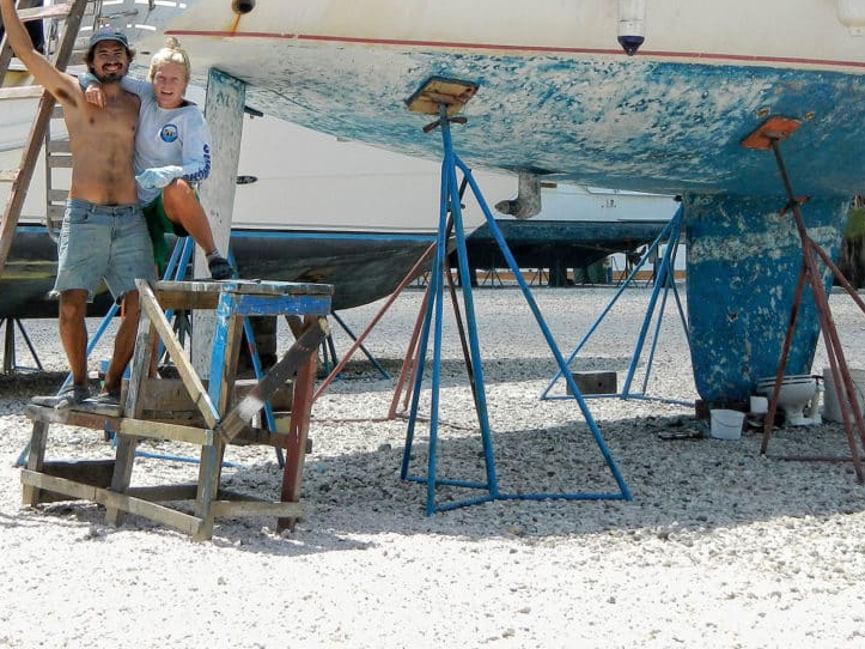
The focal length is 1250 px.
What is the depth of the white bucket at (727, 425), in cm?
833.6
